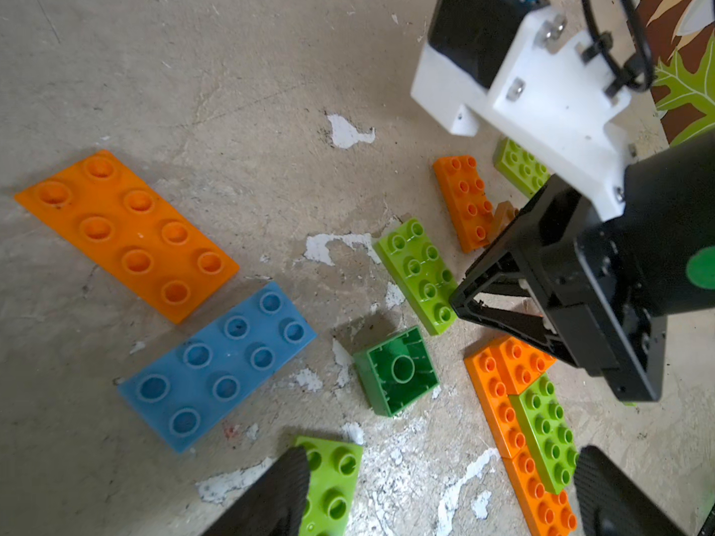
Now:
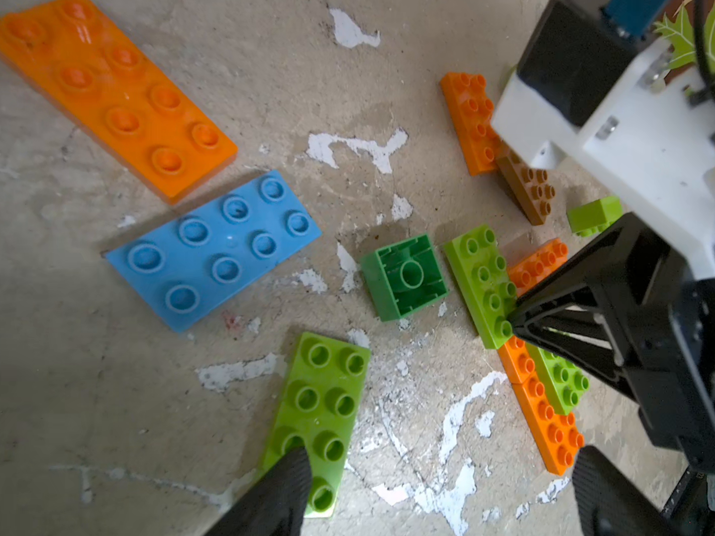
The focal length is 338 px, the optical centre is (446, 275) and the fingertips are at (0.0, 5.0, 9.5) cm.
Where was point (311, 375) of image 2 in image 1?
[306, 479]
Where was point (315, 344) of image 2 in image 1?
[309, 449]
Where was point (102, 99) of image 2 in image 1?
[119, 242]
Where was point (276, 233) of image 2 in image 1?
[272, 344]
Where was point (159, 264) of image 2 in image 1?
[164, 391]
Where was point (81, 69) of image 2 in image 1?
[101, 220]
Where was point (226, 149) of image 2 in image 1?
[228, 271]
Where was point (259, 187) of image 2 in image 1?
[257, 302]
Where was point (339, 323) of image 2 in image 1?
[334, 418]
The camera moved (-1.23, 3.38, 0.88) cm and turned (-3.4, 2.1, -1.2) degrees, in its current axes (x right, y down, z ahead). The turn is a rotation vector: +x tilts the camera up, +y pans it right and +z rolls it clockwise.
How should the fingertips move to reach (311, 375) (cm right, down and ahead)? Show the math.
Match in image 1: (306, 479)
Lens distortion: small, but non-square pixels can throw off triangulation
Depth by eye ≈ 13.9 cm
Right of the camera ≈ -5.5 cm
Down from the camera ≈ 3.8 cm
Offset = (right, down, depth) - fingertips = (-5.5, 3.8, 13.9) - (0.0, 5.0, 9.5) = (-5.5, -1.2, 4.4) cm
Between the fingers? no
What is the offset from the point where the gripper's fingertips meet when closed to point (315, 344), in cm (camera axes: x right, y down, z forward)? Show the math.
Match in image 1: (309, 449)
Lens distortion: small, but non-square pixels can throw off triangulation
Depth by eye ≈ 13.7 cm
Right of the camera ≈ -5.3 cm
Down from the camera ≈ 2.6 cm
Offset = (right, down, depth) - fingertips = (-5.3, 2.6, 13.7) - (0.0, 5.0, 9.5) = (-5.3, -2.4, 4.2) cm
Between the fingers? no
